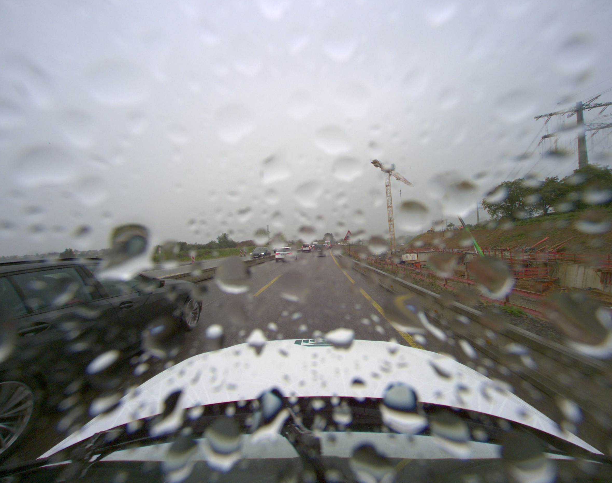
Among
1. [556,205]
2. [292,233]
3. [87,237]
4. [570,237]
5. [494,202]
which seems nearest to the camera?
[87,237]

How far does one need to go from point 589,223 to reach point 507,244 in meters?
12.3

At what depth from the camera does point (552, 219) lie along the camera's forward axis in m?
46.3

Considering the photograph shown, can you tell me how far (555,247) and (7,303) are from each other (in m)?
52.3

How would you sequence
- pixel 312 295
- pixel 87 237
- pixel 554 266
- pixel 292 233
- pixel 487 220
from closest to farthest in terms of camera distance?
pixel 312 295, pixel 87 237, pixel 292 233, pixel 554 266, pixel 487 220

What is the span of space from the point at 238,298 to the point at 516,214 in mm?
95013

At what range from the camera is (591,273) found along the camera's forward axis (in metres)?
27.8

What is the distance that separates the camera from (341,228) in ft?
88.5

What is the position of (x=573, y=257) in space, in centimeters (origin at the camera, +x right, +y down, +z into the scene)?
(3355, 205, 3079)

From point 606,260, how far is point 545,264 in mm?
9132

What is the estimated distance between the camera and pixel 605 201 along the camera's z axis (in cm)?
5904

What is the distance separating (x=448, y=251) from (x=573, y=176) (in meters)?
39.7

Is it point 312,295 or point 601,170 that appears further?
point 601,170

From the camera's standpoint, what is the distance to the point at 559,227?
41.8m

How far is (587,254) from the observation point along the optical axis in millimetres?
29010

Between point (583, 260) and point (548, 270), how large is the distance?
452 centimetres

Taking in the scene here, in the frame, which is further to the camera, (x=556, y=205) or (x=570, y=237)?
(x=556, y=205)

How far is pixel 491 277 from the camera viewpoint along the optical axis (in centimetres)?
3408

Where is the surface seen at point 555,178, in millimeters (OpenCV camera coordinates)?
(65332, -16198, 64575)

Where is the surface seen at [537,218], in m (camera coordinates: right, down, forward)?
(47.85, -4.59, 50.88)

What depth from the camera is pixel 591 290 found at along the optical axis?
920 inches

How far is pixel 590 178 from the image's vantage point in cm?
6103

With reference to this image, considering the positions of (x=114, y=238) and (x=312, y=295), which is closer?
(x=312, y=295)
